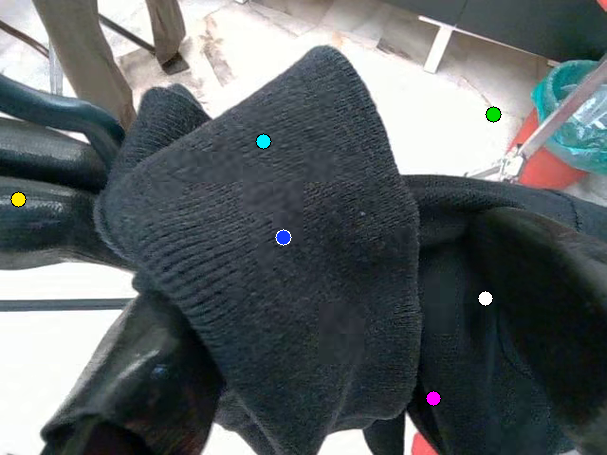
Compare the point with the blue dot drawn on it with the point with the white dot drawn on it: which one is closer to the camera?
point with the blue dot drawn on it
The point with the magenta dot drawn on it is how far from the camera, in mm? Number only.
111
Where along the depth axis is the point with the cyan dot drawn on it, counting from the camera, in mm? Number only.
63
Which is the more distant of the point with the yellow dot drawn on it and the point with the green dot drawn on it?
point with the green dot drawn on it
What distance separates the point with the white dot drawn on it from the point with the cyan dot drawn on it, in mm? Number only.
72
